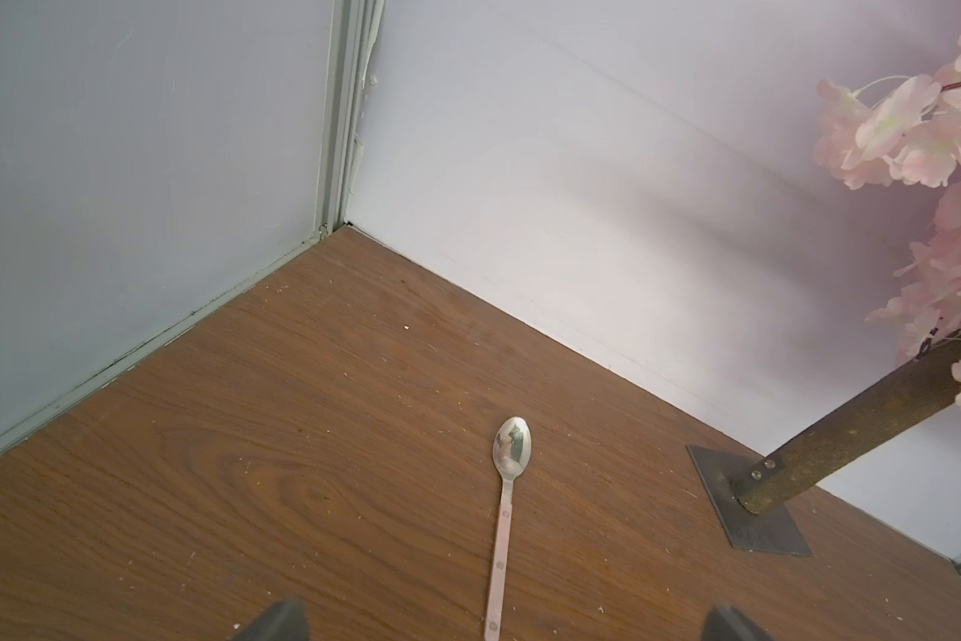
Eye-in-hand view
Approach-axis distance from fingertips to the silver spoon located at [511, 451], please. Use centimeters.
29.0 centimetres

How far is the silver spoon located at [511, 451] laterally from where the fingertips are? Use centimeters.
1.1 centimetres right

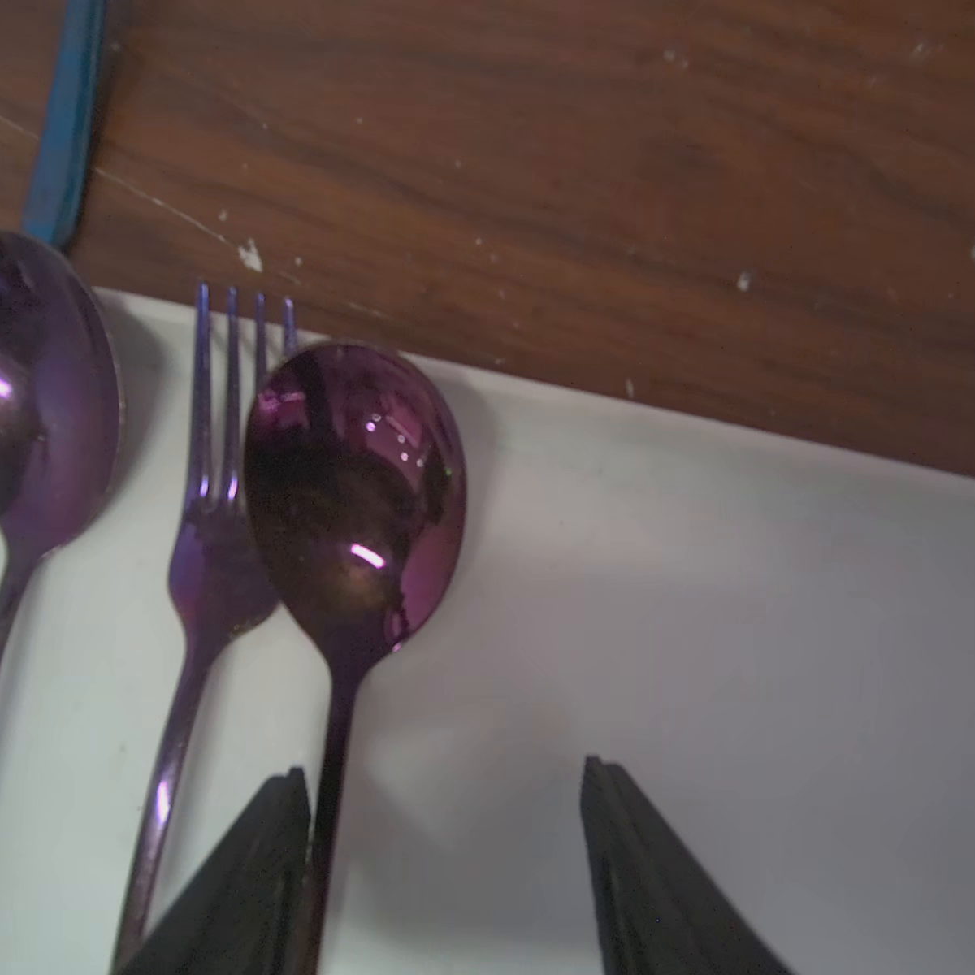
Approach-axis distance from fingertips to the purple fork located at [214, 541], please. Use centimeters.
2.8 centimetres

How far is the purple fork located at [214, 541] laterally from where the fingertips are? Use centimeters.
4.1 centimetres left

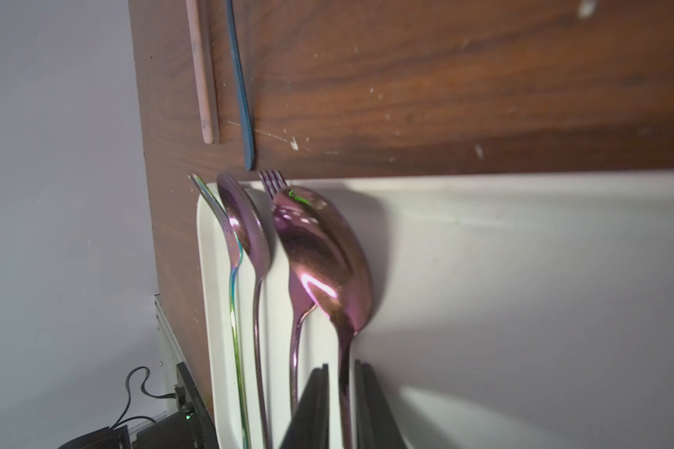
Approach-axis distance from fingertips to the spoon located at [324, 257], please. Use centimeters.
0.8 centimetres

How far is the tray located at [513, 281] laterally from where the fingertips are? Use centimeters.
4.0 centimetres right

